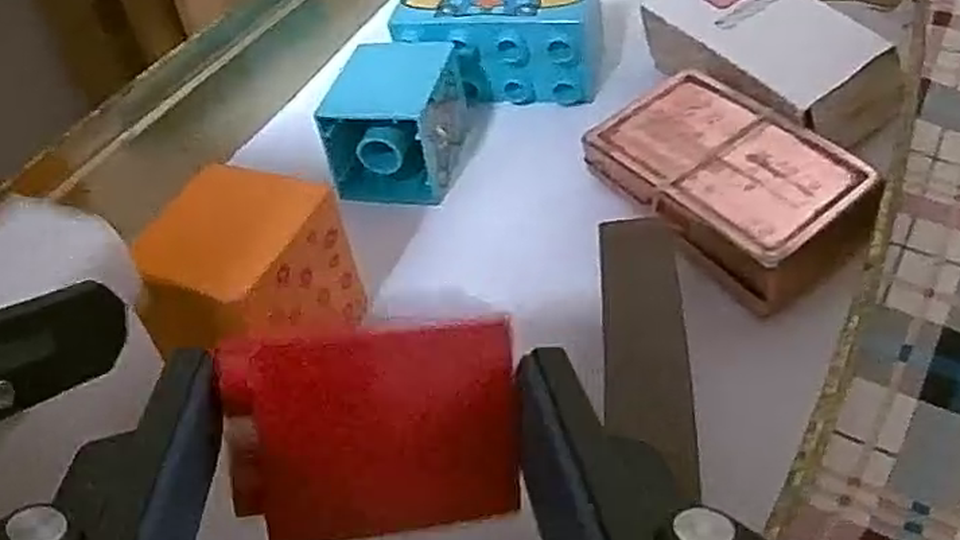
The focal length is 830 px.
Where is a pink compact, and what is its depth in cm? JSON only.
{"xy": [768, 202], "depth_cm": 17.2}
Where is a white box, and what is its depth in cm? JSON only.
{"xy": [730, 20], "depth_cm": 22.2}
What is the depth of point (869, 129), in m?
0.194
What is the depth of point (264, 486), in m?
0.110
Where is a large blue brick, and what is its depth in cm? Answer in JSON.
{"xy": [521, 20], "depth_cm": 24.0}
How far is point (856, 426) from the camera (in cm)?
15.4
